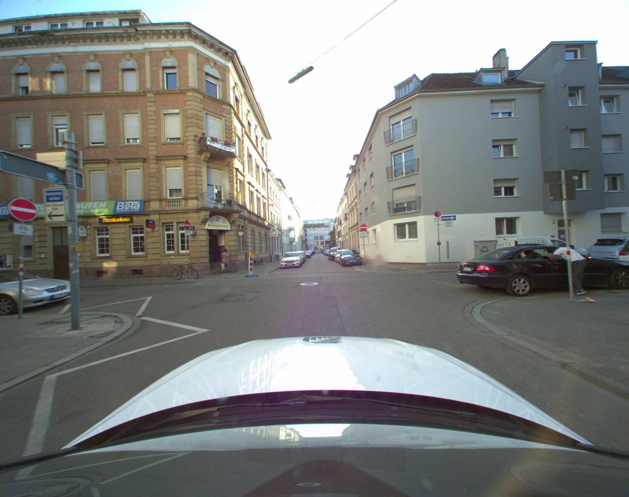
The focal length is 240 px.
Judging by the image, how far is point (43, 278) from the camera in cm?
845

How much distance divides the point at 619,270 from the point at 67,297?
17.4 metres

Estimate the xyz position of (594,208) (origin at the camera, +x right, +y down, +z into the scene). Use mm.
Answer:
(17660, -2422, 15095)

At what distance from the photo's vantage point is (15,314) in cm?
723

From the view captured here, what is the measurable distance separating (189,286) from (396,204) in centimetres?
1435

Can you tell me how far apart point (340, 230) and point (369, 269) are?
141 feet

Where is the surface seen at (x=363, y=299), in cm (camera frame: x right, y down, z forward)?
(127, 149, 673)

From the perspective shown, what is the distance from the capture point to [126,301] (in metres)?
8.16

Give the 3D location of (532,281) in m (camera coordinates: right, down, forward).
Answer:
(6.11, 0.98, 6.73)

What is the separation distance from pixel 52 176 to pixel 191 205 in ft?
38.7

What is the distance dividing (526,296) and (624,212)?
18.3 meters

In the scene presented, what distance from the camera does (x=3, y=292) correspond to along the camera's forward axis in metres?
7.15

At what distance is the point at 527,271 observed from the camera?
6.66 m

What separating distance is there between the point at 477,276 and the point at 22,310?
13934 mm

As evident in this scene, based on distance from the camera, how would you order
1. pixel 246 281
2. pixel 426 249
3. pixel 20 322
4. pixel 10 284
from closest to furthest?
pixel 20 322
pixel 10 284
pixel 246 281
pixel 426 249

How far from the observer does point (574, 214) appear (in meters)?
16.1

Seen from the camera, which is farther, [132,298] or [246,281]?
[246,281]

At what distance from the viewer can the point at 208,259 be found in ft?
54.5

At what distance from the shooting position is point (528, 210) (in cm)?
1603

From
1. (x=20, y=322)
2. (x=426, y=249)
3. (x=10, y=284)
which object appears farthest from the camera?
(x=426, y=249)

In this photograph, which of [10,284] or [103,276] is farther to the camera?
[103,276]

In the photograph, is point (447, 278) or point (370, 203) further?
point (370, 203)

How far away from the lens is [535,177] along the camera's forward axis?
16.1 meters
